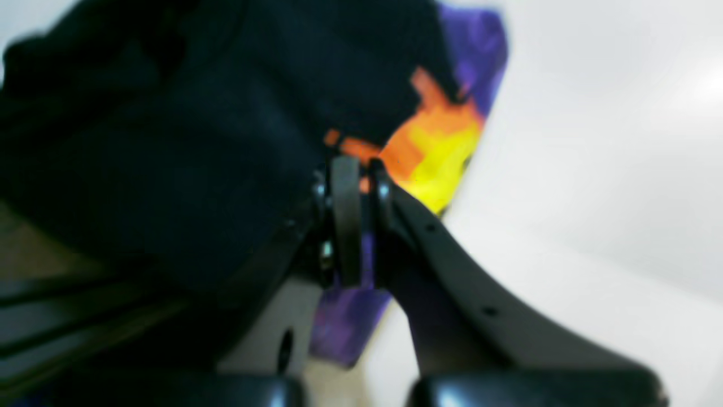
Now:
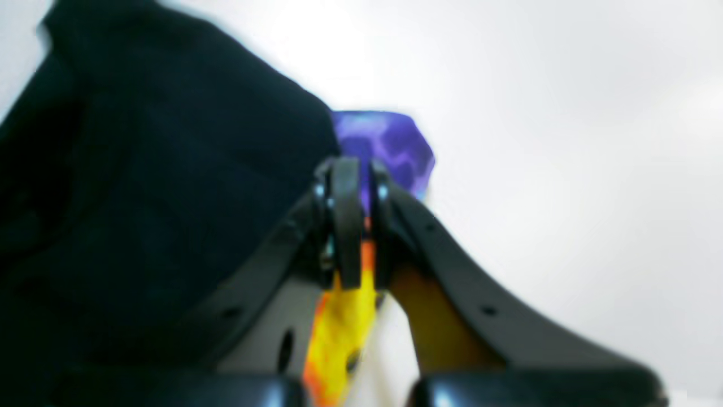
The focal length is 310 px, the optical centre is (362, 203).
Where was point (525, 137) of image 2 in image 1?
[591, 53]
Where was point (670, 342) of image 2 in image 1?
[710, 252]
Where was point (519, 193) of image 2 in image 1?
[584, 105]
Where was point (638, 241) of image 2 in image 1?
[687, 159]
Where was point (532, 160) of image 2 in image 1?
[597, 76]
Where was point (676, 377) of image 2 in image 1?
[713, 283]
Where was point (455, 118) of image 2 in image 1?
[528, 30]
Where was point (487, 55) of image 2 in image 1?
out of view
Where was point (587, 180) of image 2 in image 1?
[645, 98]
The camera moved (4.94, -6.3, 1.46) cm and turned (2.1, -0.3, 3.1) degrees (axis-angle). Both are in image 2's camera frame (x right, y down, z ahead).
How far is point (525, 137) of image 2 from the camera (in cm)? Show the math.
Same point in image 1: (591, 53)
Lens distortion: small
Without the rotation = (591, 53) rotated by (-2.1, 0.3, -3.1) degrees = (581, 54)
Shift in y = 54 - 137 = -83 px
Pixels from centre = 54 - 203 = -149 px
Depth = (focal length * move down - pixels from centre * move ahead) / shift = (310 * (-6.3) - (-149) * 1.46) / (-83) = (-1953 - (-217.54)) / (-83) = -1735.46 / (-83) = 20.9 cm
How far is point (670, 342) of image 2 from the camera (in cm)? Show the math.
Same point in image 1: (710, 252)
Lens distortion: too large to triangulate
Estimated depth: about 20.1 cm
